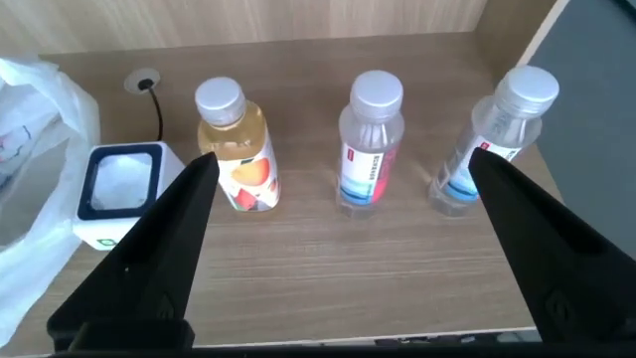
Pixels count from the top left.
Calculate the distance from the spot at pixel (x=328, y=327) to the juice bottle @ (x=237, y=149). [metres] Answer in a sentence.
The direct distance between the spot at pixel (x=328, y=327) and the juice bottle @ (x=237, y=149) works out to 0.209 metres.
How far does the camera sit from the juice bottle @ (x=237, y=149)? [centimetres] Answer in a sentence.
Measured from the camera, the juice bottle @ (x=237, y=149) is 30.6 centimetres away.
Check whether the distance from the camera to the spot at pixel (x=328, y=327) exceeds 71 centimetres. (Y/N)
N
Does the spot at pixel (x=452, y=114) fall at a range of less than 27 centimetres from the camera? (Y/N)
N
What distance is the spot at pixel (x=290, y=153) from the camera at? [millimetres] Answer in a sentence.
Measured from the camera, the spot at pixel (x=290, y=153) is 469 millimetres away.
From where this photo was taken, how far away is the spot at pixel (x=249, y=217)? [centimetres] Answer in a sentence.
Seen from the camera, the spot at pixel (x=249, y=217) lies at a depth of 41.7 centimetres.
